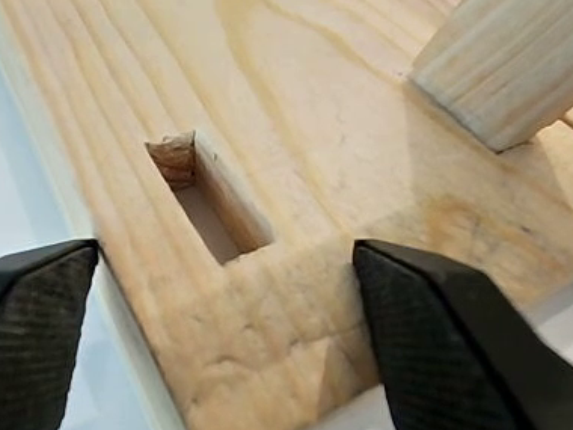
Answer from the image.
Q1. Say which is nearer to the lens: the surface at x=451, y=215 or the surface at x=159, y=400.
A1. surface at x=159, y=400

Q2. Estimate the distance from the camera to the surface at x=356, y=100. Give it in cm. Digits only.
A2. 13.9

Q3. what is distance of the surface at x=169, y=383 to the camera
Give it in cm. Digits only.
A3. 7.8

